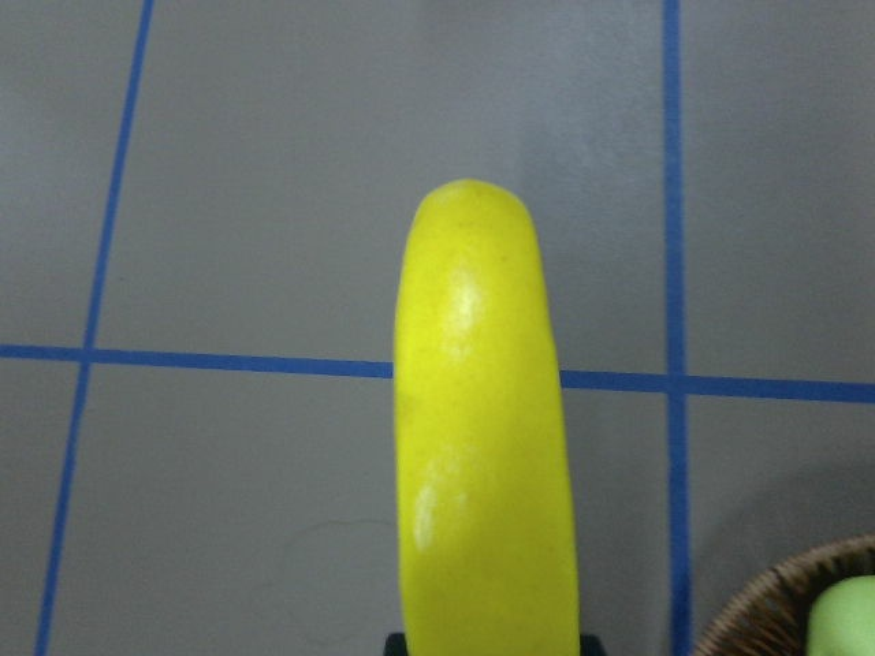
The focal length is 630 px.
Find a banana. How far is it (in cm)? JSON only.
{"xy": [487, 556], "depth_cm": 12.3}
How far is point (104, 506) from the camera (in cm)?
44.1
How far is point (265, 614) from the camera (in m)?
0.394
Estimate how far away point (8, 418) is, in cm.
47.6
